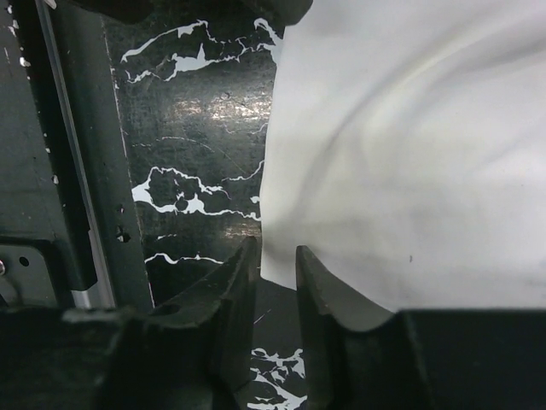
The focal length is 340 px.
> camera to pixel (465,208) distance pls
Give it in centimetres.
Close to 14.0 cm.
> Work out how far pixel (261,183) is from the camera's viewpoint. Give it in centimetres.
Depth: 15.4 cm.
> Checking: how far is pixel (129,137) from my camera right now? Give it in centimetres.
The depth is 16.0 cm.
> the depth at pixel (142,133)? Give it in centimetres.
Its depth is about 15.8 cm.
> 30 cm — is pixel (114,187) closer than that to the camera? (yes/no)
yes
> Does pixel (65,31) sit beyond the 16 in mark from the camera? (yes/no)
no
